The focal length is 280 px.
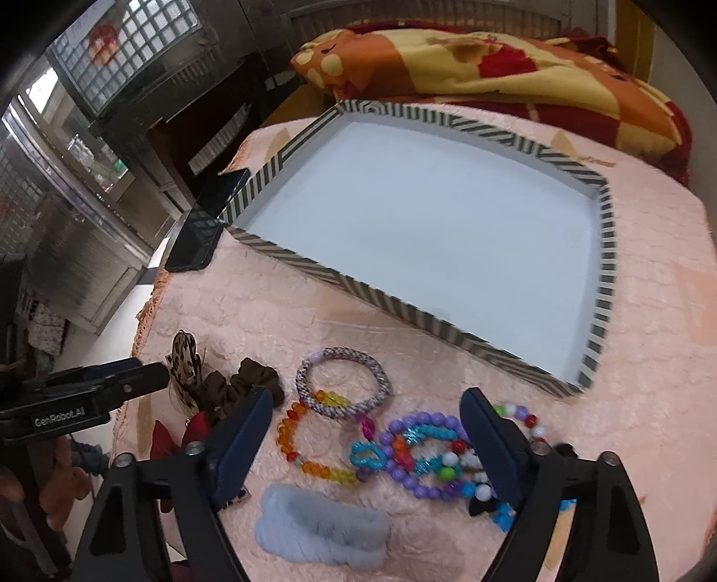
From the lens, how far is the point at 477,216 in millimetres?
213

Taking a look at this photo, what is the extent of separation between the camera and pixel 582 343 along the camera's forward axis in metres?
0.153

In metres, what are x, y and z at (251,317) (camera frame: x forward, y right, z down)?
(0.219, -0.092, 0.001)

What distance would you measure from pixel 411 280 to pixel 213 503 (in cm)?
18.2

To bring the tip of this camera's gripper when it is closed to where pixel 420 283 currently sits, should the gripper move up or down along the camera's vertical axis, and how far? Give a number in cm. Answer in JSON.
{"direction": "up", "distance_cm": 6.1}

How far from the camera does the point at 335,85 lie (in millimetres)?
274

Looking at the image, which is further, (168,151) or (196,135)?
(196,135)

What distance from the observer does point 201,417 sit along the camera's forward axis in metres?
0.158

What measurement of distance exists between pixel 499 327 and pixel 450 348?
0.039 meters

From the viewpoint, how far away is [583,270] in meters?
0.173

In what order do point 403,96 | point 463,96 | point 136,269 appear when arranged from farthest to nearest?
point 136,269 → point 403,96 → point 463,96

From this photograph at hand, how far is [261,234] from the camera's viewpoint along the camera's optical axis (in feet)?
0.824

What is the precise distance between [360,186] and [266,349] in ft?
0.577

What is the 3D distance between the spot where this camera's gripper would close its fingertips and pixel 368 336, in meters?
0.067

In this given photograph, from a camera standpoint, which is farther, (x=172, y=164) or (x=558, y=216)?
(x=172, y=164)

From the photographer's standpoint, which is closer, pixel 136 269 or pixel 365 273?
pixel 365 273

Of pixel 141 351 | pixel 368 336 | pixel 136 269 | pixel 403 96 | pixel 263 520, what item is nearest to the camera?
pixel 263 520

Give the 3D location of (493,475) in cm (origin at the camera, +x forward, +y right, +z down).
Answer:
(7.2, 4.3, 5.2)

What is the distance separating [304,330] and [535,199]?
9.55 inches

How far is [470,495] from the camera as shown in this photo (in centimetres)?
12.0

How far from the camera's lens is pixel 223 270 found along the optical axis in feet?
0.817

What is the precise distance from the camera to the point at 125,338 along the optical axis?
4.384 ft

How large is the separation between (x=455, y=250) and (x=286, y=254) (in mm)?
130

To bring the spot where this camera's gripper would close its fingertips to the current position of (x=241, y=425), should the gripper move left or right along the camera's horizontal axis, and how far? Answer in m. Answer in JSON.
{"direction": "left", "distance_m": 0.041}

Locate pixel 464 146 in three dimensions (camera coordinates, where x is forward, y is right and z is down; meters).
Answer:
(0.248, 0.114, -0.188)

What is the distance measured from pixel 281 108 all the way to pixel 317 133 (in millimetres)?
275

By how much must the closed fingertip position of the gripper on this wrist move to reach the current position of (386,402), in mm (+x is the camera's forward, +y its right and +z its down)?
(43, 15, 19)
